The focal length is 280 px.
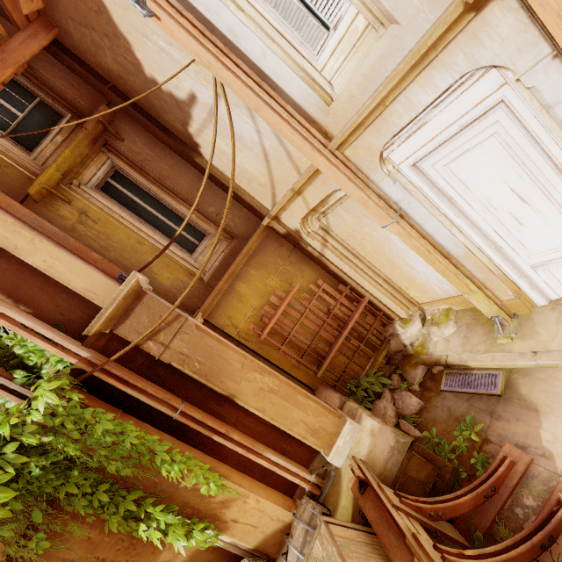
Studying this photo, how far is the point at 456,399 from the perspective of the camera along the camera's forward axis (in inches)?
207

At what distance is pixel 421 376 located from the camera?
6137 millimetres

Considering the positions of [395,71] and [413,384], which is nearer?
[395,71]

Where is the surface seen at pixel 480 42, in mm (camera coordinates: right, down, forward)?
(1900, -2267, 2672)

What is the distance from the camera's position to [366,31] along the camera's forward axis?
10.9 feet

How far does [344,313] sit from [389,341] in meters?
1.34

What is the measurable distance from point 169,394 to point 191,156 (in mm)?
4555

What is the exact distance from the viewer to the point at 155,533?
12.0 ft

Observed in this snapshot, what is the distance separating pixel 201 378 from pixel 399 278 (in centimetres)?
474

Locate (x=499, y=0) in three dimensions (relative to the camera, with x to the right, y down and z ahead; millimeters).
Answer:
(1884, -2422, 2426)

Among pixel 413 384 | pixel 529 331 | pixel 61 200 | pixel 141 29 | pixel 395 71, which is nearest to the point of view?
pixel 395 71

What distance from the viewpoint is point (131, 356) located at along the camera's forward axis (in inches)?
163

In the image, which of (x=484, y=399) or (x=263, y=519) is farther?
(x=484, y=399)

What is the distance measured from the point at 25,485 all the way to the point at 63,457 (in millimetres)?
422

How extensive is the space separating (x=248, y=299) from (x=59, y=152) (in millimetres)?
4792

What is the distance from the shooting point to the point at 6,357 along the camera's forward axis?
359 centimetres

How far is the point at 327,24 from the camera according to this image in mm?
3609

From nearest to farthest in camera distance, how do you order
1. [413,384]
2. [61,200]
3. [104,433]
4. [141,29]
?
[104,433] < [141,29] < [61,200] < [413,384]

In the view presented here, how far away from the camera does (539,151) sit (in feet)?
10.7

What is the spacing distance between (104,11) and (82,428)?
19.6ft

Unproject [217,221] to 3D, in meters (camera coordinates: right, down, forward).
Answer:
(-1.41, -1.32, 6.23)

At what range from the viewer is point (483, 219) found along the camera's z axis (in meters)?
4.23

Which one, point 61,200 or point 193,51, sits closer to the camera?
point 193,51
